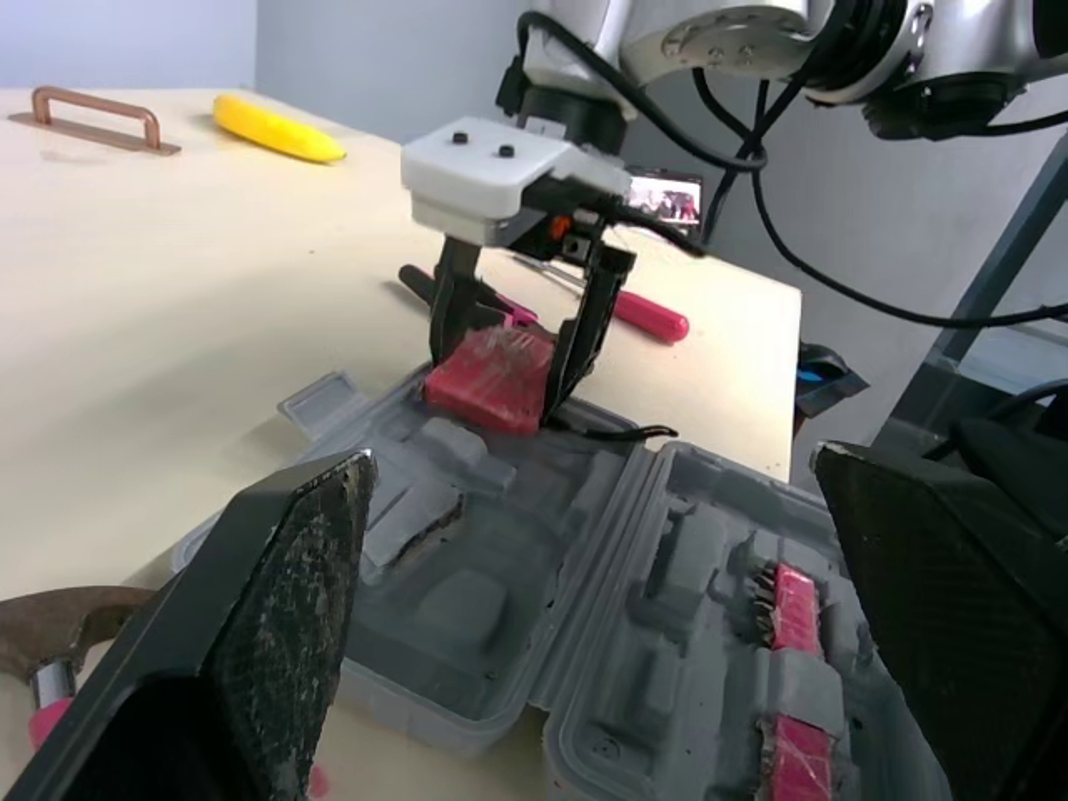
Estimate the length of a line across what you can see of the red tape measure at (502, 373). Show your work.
True size ≈ 4.9 cm
Edge pixels: (452, 353), (545, 391)
Apparent size = √((545 - 452)² + (391 - 353)²) = 100 px
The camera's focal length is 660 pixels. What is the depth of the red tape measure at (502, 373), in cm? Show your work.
Distance from the camera = focal length × true size / apparent size = 660 × 4.9 / 100 = 32.3 cm
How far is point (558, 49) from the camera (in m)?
0.257
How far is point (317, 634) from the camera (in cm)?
7.7
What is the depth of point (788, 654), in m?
0.222
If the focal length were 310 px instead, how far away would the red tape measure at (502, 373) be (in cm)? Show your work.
Distance from the camera = focal length × true size / apparent size = 310 × 4.9 / 100 = 15.2 cm
